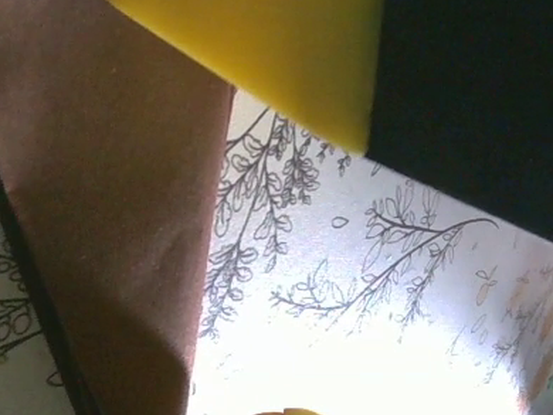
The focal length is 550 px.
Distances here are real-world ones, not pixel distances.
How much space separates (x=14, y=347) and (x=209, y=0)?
49mm

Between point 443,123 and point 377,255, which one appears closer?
point 443,123

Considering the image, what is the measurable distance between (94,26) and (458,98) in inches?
1.76

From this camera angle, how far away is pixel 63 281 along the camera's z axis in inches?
2.78

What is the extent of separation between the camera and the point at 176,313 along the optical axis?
85 mm

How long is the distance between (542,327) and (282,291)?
208 millimetres

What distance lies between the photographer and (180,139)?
79 millimetres

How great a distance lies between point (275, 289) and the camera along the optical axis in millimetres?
105

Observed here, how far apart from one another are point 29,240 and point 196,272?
0.03m

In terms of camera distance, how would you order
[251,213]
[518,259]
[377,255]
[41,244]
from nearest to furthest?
[41,244], [251,213], [377,255], [518,259]

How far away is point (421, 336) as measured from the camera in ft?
0.53

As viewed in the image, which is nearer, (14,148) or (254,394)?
(14,148)

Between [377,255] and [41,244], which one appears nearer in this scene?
[41,244]

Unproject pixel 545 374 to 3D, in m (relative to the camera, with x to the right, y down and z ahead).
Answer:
(0.146, 0.091, 0.294)

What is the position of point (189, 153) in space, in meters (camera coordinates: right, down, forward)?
(-0.013, -0.008, 0.081)

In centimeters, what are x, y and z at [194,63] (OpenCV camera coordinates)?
(-1.1, -2.0, 7.8)

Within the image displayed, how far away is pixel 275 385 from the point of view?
0.11 metres

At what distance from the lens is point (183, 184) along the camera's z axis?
0.267 feet

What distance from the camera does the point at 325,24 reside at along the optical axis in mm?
44

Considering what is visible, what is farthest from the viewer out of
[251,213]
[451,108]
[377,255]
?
[377,255]

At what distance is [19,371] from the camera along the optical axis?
7.0 cm

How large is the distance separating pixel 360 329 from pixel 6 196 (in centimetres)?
9.2
